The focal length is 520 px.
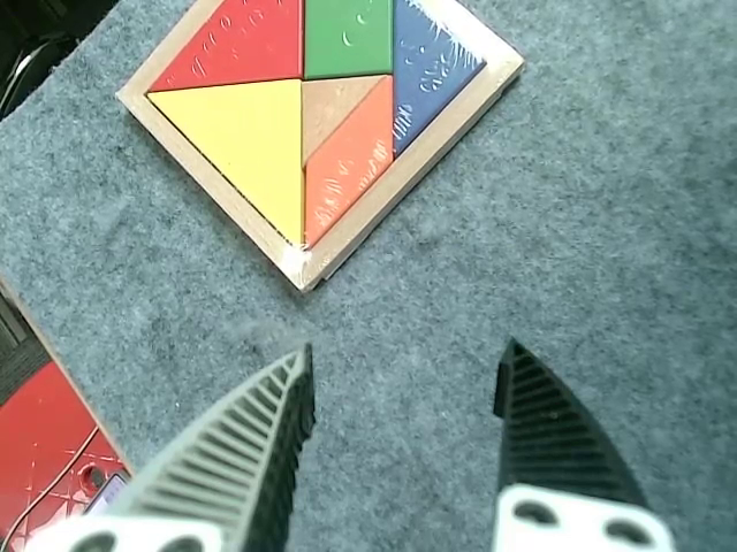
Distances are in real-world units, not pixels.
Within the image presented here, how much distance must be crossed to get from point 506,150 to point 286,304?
4.50 inches

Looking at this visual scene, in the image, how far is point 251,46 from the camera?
0.769 ft

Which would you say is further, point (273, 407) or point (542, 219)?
point (542, 219)

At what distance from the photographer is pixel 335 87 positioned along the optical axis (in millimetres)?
225

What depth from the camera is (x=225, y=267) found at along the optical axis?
0.238 metres

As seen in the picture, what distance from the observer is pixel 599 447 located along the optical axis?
0.091 metres

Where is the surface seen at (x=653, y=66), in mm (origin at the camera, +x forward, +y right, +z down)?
(205, 116, -84)

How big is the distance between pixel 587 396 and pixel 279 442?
14.6 cm

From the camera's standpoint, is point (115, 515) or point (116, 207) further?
point (116, 207)

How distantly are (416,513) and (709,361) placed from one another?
12.5 cm

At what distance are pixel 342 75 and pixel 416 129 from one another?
0.041 m

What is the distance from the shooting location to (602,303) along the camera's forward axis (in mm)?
202

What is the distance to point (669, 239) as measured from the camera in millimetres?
198

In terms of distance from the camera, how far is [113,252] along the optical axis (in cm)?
25.1

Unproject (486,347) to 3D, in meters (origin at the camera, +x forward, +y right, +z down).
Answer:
(0.210, 0.051, 0.027)

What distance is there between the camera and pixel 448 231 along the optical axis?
0.218 m

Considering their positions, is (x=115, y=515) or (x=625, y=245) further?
(x=625, y=245)
